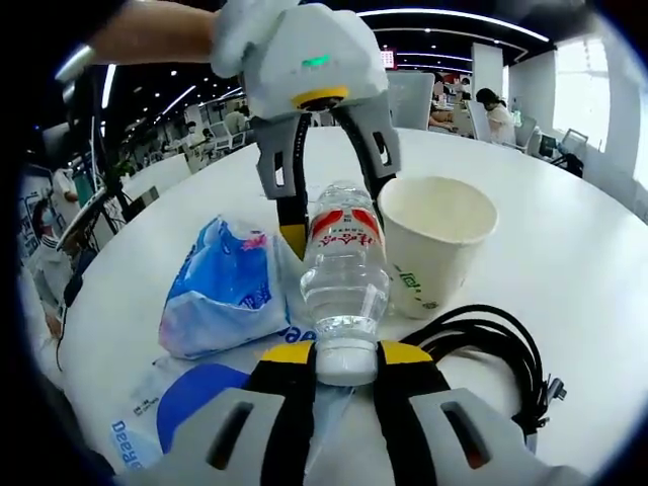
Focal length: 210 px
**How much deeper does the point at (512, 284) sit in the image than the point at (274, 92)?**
70 mm.

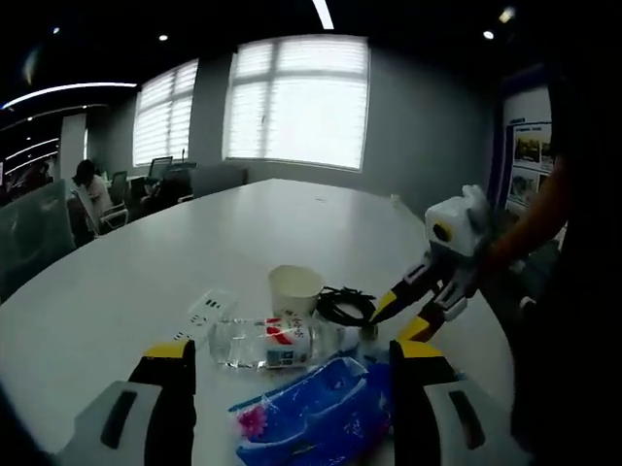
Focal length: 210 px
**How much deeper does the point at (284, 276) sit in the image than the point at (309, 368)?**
85 mm.

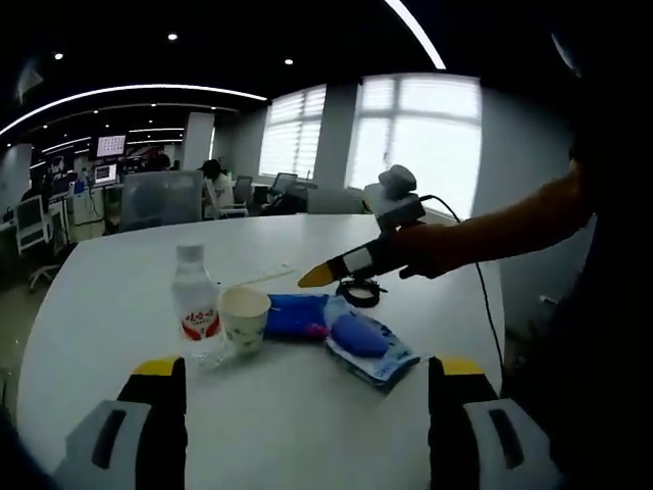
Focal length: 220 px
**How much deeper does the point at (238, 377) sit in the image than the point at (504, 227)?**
53 mm.

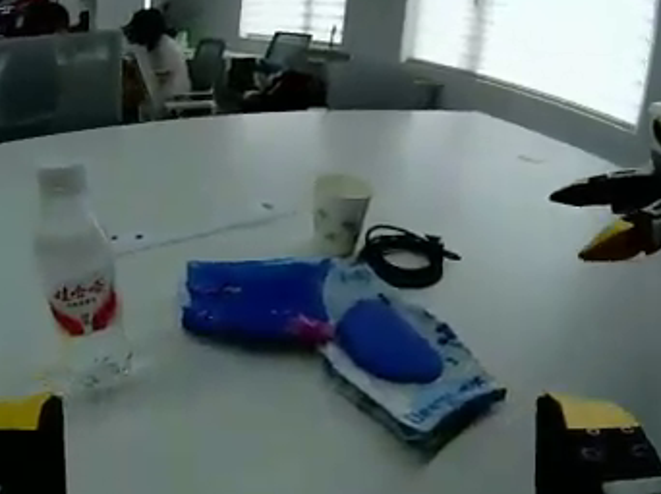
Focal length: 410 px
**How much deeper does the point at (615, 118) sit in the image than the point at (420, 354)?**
1323 mm.

